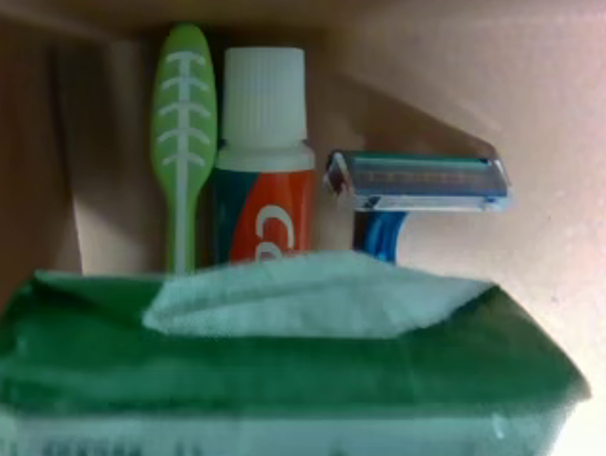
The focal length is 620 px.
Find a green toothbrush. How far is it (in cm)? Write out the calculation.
Position in the image: (185, 100)
Opposite edges: (151, 148), (216, 148)
Size in pixels = 216 - 151 = 65 px
Physical size ≈ 1.2 cm
Depth = focal length * physical size / size in pixels = 620 * 1.2 / 65 = 11.4 cm
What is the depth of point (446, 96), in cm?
13.3
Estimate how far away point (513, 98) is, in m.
0.132
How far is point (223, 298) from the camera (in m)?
0.061
